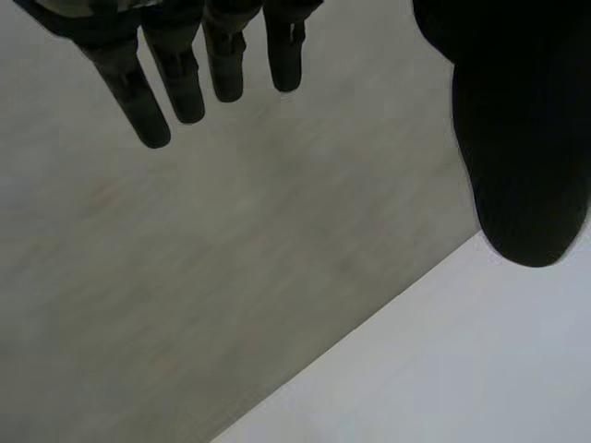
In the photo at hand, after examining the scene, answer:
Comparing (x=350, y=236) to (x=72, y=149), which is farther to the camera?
(x=350, y=236)

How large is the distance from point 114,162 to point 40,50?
186mm

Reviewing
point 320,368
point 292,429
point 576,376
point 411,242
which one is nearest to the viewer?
point 576,376

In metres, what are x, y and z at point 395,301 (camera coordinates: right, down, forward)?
(0.185, 0.143, 0.677)

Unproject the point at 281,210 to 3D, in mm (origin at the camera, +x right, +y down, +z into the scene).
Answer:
(-26, -24, 629)

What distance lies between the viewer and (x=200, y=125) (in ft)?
1.94

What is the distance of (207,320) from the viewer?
0.58 metres

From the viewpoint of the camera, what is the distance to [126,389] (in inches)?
20.96

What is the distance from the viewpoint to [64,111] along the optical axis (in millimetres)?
523

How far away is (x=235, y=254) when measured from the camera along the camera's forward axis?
598 mm

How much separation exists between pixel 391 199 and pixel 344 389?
1.191 ft

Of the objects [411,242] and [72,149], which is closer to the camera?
[72,149]

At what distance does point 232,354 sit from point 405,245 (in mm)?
384

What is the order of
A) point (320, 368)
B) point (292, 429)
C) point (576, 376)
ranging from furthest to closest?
point (320, 368), point (292, 429), point (576, 376)

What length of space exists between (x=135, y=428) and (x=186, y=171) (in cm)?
39.7

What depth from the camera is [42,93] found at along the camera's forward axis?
51.5cm

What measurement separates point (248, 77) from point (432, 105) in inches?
15.38

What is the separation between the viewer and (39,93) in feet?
1.68

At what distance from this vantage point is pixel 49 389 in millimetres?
500

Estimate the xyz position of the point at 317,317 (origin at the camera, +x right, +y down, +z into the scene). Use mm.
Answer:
(37, 165, 642)

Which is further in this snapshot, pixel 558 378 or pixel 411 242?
pixel 411 242

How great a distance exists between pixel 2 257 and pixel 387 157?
64.4cm

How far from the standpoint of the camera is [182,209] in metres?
0.57
